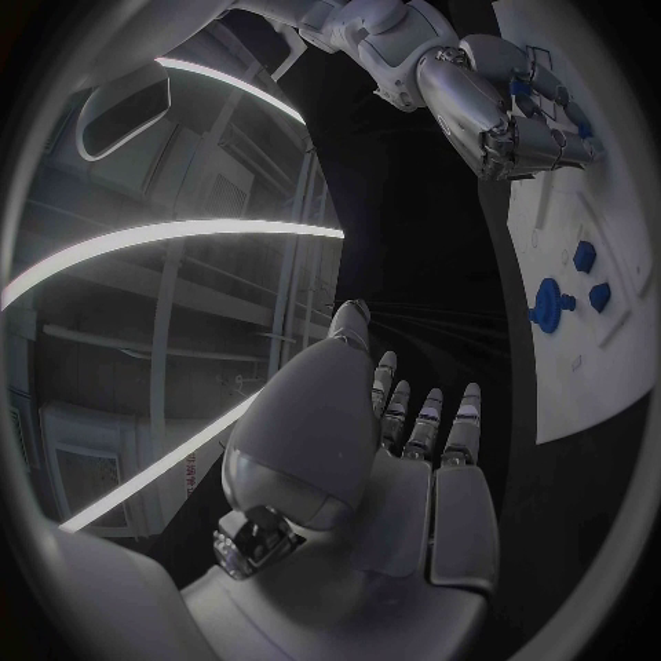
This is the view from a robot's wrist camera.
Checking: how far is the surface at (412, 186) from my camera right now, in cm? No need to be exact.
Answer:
107 cm
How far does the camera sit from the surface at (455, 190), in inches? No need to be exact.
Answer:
36 in
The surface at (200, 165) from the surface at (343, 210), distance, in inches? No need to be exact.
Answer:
73 in
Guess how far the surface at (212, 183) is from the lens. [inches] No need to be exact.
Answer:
70 in
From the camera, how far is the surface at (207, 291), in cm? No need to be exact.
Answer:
182 cm
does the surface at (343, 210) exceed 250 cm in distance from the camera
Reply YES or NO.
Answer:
NO
